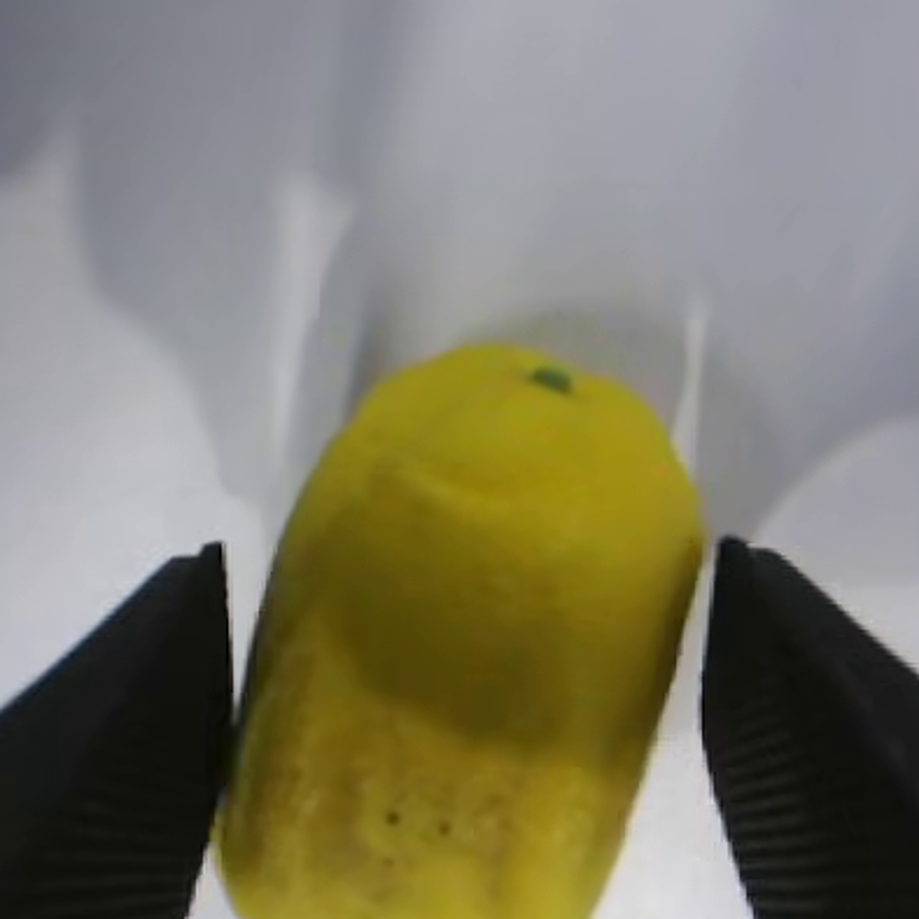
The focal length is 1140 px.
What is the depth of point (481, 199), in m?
0.136
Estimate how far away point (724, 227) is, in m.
0.133
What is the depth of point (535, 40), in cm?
13.1
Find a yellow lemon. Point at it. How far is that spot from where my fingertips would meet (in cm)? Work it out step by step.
Where the fingertips would meet: at (462, 629), depth ~ 12.1 cm
Yellow lemon: at (458, 668), depth ~ 10.6 cm
Forward = object depth - fingertip depth = 10.6 - 12.1 = -1.5 cm
Right of the fingertips ~ 0.0 cm
Down from the fingertips ~ 0.0 cm
Straight-line distance = sqrt(forward**2 + right**2 + down**2) = sqrt((-1.5)**2 + 0.0**2 + 0.0**2) = 1.5 cm
